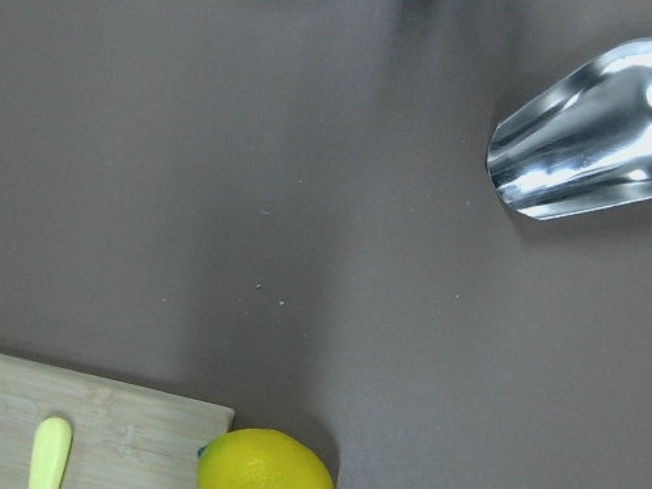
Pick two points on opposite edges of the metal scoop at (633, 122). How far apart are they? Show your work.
Physical size ≈ 9.7 cm
Endpoints: (616, 47), (651, 197)
Size in the image = sqrt((651 - 616)^2 + (197 - 47)^2) = 154 px
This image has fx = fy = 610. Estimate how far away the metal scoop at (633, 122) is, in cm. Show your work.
Distance from the camera = focal length * physical size / size in the image = 610 * 9.7 / 154 = 38.4 cm
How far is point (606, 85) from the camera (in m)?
0.38
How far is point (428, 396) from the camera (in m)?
0.40
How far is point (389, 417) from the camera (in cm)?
39.8
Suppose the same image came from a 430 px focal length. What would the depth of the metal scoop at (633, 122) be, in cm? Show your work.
Distance from the camera = focal length * physical size / size in the image = 430 * 9.7 / 154 = 27.1 cm
